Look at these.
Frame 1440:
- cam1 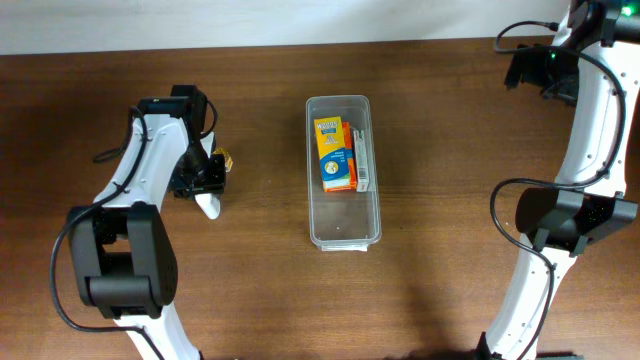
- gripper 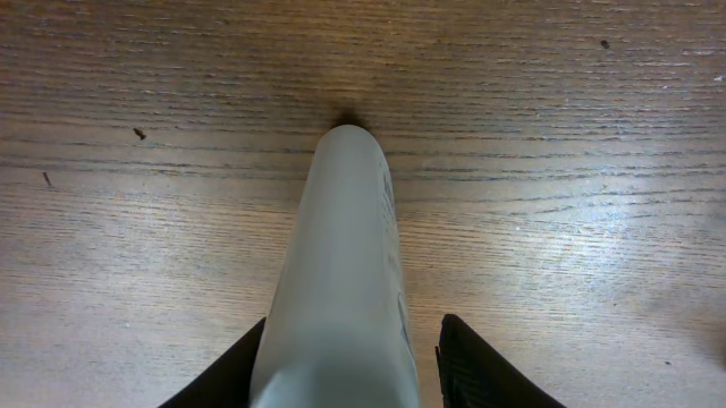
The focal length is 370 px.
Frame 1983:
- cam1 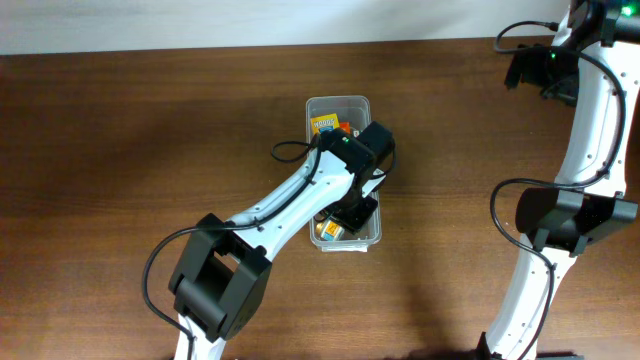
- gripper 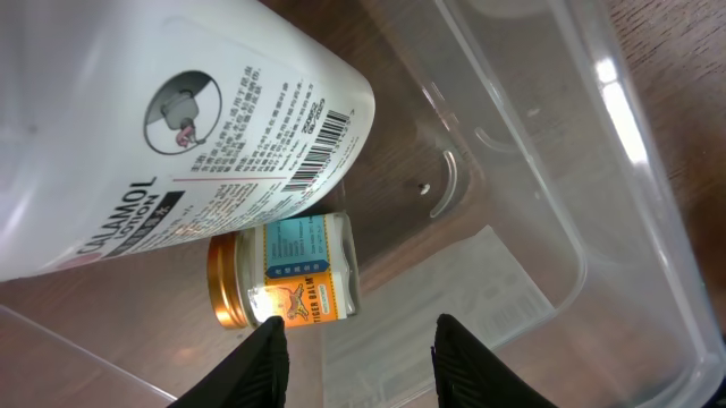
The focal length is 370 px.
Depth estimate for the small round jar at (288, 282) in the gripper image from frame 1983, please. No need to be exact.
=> 0.12 metres
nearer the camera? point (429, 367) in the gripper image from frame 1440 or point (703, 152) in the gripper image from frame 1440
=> point (703, 152) in the gripper image from frame 1440
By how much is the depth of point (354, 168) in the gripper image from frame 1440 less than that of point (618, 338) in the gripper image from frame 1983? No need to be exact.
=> 0.11 metres
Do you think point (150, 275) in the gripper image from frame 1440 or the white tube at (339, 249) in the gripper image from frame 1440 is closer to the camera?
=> the white tube at (339, 249) in the gripper image from frame 1440
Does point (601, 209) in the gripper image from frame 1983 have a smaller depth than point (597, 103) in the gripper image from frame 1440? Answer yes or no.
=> no
